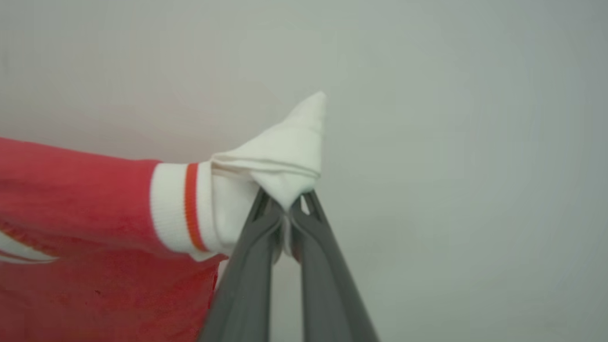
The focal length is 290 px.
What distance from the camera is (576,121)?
209 millimetres

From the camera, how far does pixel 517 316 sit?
29.4 cm

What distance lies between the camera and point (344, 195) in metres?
0.239

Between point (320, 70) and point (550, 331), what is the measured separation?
35.7cm

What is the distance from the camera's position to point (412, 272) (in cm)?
27.2

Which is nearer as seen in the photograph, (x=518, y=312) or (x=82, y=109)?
(x=82, y=109)

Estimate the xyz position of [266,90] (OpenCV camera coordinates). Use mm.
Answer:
(-28, -59, 204)

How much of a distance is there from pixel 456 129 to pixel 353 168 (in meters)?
0.079

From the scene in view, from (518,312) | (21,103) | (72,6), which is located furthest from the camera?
(518,312)

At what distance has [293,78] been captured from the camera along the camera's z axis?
20.1cm

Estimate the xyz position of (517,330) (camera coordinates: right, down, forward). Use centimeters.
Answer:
(22.0, 16.5, 30.4)

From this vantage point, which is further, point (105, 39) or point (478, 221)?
point (478, 221)

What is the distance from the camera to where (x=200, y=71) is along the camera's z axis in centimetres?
19.8

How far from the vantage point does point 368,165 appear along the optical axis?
226 mm

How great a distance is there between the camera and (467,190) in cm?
23.4

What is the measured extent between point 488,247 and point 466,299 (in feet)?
0.213

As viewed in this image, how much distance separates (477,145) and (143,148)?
262 mm
